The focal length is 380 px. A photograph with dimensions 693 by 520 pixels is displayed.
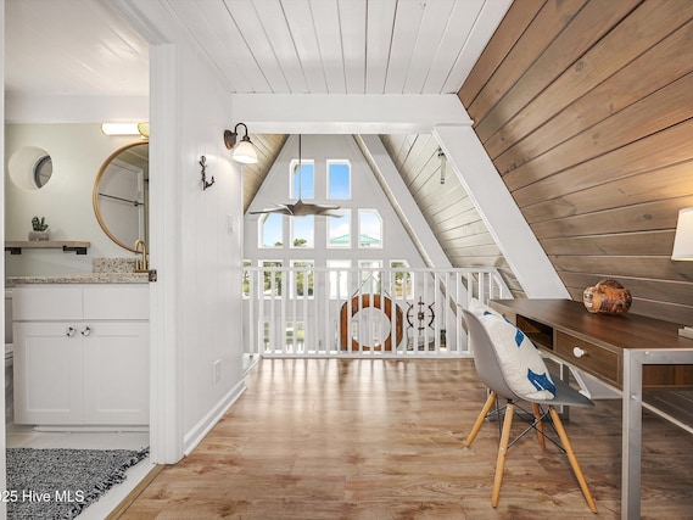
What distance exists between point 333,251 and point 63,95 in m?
4.92

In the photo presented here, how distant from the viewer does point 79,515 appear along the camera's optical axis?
1.45 meters

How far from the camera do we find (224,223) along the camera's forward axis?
247 cm

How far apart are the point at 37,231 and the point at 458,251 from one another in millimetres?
3938

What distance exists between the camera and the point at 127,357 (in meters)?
2.03

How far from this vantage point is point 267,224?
7276 mm

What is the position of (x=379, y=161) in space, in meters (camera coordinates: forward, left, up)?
(5.08, -0.45, 1.32)

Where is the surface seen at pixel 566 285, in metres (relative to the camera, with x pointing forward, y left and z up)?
(2.56, -1.53, -0.18)

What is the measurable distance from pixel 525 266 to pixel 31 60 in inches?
127

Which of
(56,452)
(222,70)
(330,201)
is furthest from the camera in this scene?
(330,201)

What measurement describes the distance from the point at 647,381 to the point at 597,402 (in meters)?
1.58

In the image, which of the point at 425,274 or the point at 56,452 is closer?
the point at 56,452

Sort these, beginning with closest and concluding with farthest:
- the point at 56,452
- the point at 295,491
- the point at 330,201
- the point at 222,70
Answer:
the point at 295,491 → the point at 56,452 → the point at 222,70 → the point at 330,201

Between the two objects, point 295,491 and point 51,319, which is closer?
point 295,491

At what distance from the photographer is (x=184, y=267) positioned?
1.88 meters

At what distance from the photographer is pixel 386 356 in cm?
356

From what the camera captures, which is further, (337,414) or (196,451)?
(337,414)

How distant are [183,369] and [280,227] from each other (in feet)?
18.1

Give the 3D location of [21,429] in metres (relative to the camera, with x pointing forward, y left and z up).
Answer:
(2.13, 1.75, -0.91)

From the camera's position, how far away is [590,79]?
1.40 metres

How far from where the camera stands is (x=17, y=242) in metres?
2.61

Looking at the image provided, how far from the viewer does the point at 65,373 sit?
203 cm

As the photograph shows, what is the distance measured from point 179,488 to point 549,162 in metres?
2.30
